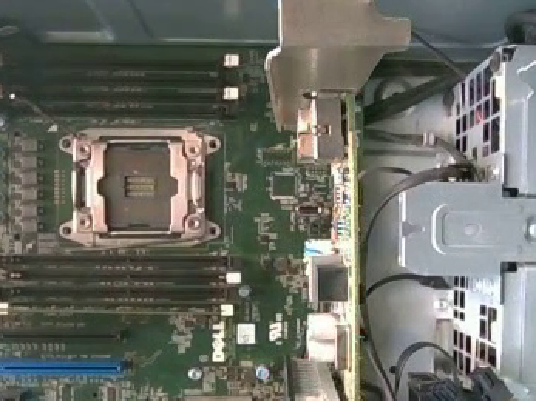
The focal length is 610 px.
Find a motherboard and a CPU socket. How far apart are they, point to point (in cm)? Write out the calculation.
Motherboard: at (116, 218), depth ≈ 38.9 cm
CPU socket: at (136, 182), depth ≈ 38.9 cm
Offset in the image plane ≈ 2.6 cm
Depth offset = 38.9 − 38.9 = 0.0 cm
Distance = √(offset in the image plane² + depth offset²) = √(2.6² + 0.0²) = 2.6 cm
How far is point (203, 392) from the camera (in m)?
0.396
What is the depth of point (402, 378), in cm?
40.0
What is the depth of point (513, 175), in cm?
32.1
